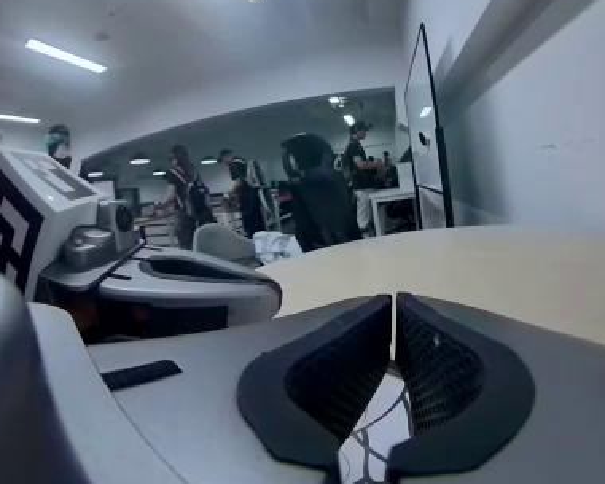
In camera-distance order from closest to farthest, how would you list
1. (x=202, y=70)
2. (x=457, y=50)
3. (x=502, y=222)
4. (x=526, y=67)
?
(x=526, y=67), (x=457, y=50), (x=502, y=222), (x=202, y=70)

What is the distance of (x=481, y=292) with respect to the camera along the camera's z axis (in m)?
0.324

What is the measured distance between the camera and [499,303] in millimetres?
279

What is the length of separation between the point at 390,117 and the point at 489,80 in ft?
8.302

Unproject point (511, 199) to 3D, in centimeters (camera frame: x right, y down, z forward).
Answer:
(89.9, -14.3, 77.7)

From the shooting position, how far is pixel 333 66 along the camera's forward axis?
2.619m

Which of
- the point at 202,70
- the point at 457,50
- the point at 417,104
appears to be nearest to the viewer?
the point at 457,50

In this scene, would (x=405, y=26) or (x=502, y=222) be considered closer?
(x=502, y=222)

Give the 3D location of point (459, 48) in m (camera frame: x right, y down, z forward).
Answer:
(0.622, -0.821, 0.654)

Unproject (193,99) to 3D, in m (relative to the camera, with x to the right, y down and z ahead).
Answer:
(-1.852, -2.073, 3.449)

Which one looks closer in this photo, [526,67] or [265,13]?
[526,67]

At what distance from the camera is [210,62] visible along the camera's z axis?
3.160 meters

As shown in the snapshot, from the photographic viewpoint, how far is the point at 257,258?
1.735 metres

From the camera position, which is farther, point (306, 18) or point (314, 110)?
point (314, 110)

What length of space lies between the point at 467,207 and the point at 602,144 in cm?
126.5

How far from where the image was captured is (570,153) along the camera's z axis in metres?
0.362

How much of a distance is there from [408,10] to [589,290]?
2696mm

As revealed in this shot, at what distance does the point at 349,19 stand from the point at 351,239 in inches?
126.91

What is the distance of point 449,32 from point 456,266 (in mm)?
1140

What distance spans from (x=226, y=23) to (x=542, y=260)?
4028 mm

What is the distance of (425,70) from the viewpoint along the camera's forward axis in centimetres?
86.9

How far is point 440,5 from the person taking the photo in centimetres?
72.0

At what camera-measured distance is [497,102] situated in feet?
2.273
